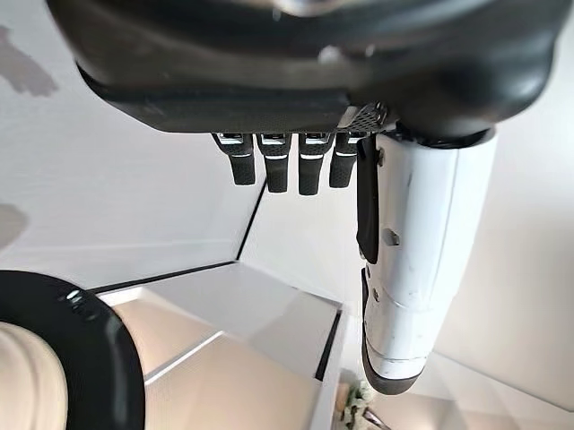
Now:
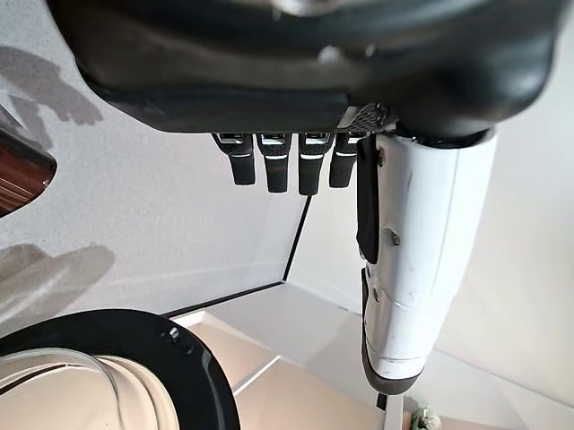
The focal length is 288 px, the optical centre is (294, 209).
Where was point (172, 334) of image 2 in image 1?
[72, 298]
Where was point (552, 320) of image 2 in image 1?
[481, 300]
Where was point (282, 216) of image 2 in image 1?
[235, 193]
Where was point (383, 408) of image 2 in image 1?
[320, 380]
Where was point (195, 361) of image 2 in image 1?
[99, 329]
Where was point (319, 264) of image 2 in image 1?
[273, 244]
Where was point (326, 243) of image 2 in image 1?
[281, 223]
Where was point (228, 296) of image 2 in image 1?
[171, 274]
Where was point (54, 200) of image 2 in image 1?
out of view
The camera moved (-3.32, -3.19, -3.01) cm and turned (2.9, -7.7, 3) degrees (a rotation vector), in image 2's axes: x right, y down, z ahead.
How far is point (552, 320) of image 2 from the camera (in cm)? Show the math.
In image 1: (481, 300)
Lens distortion: small
Without the rotation = (481, 300) rotated by (-2.9, 7.7, -3) degrees = (552, 315)
Shift in y = 315 - 320 = -5 px, too small to triangulate
Depth: about 115.2 cm
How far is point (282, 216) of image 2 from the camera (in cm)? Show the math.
In image 1: (235, 193)
Lens distortion: small
Without the rotation = (235, 193) rotated by (-2.9, 7.7, -3) degrees = (274, 210)
Shift in x = 274 - 282 = -8 px, too small to triangulate
Depth: about 149.1 cm
